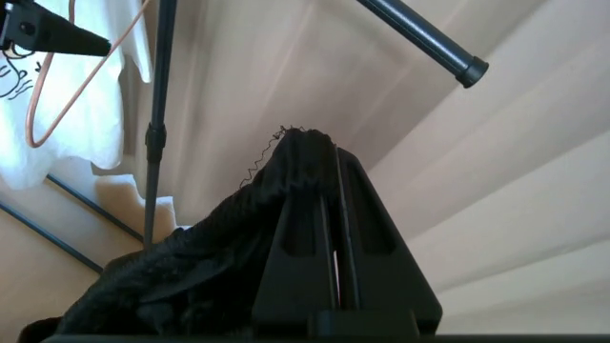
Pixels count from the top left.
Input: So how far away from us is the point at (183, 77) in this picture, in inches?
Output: about 29.6in
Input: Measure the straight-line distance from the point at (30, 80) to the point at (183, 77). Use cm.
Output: about 31.7cm
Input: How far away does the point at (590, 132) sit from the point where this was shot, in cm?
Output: about 42.6cm
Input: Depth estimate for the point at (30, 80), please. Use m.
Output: about 0.669m
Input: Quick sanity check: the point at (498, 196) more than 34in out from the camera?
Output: no
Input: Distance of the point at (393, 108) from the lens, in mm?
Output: about 547mm
